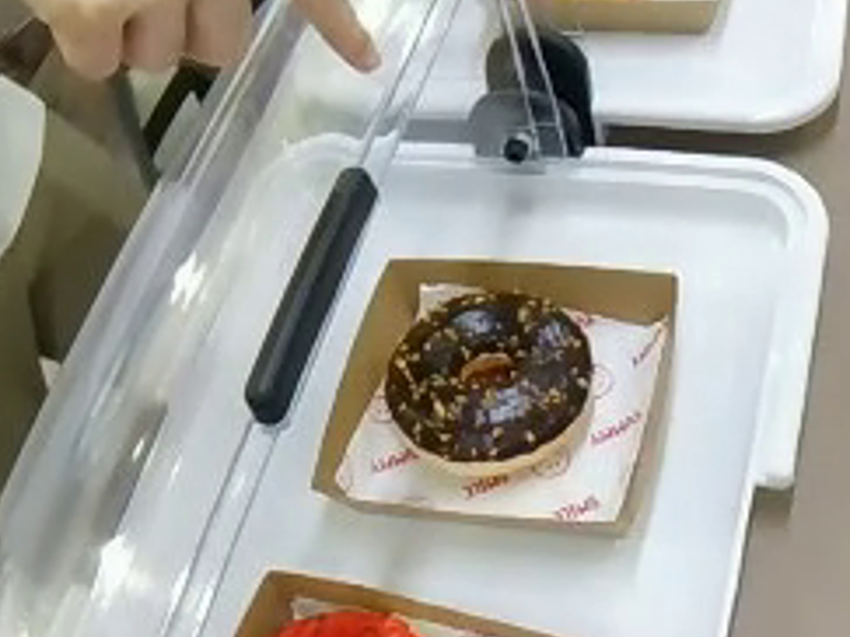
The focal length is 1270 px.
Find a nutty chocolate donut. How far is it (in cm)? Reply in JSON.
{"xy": [484, 383], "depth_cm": 55.0}
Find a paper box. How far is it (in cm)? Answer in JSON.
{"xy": [547, 495], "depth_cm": 55.1}
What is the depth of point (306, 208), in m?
0.40
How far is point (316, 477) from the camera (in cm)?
54.1
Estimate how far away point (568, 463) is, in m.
0.56
